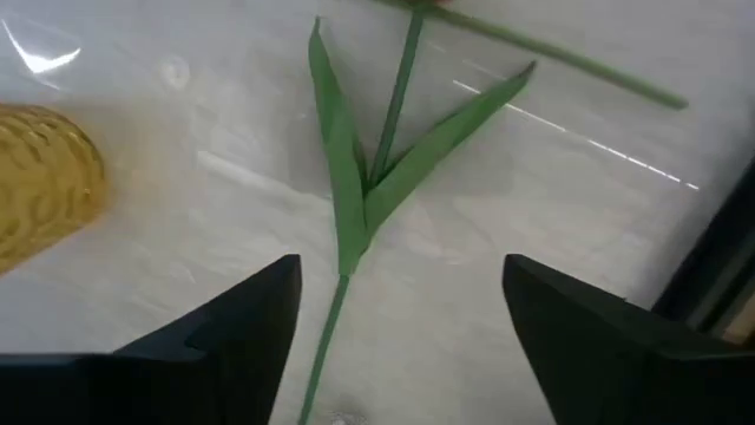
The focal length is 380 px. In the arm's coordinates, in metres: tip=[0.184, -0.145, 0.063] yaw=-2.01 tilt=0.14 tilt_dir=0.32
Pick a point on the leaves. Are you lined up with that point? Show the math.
Leaves: at (353, 194)
Spot straight below the gripper: (412, 208)
Offset right in the image ≈ -0.027 m
Offset up in the image ≈ 0.007 m
Image right, in the arm's axes = (cos(yaw), sin(yaw)) = (cos(-2.01), sin(-2.01)) = (-0.425, -0.905)
Image up, in the arm's axes = (-sin(yaw), cos(yaw)) = (0.905, -0.425)
Move = offset right × image right + offset up × image up = -0.027 × (-0.425, -0.905) + 0.007 × (0.905, -0.425) = (0.018, 0.021) m
New position = tip + move = (0.184, -0.145) + (0.018, 0.021) = (0.202, -0.124) m
Length of the move = √(0.018² + 0.021²) = 0.028 m
Lined up (within 0.02 m)? 0.028 ≥ 0.02, so no
